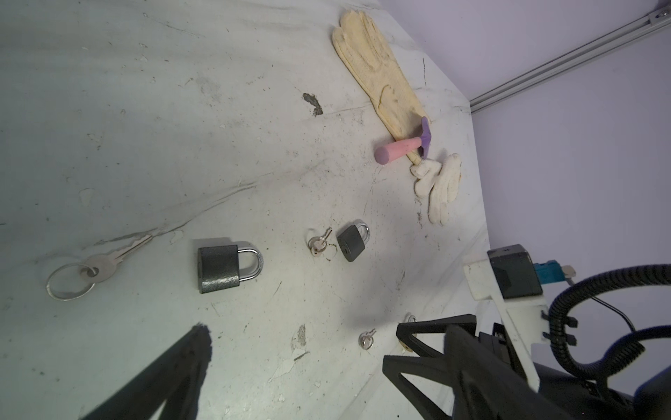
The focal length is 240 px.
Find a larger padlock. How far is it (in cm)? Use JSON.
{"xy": [217, 258], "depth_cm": 18.2}
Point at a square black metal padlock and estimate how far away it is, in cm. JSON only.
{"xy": [350, 241], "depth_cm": 27.7}
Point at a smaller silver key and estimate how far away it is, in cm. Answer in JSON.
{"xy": [103, 263], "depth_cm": 15.0}
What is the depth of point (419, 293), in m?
0.37
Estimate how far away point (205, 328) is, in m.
0.18
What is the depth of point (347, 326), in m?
0.27
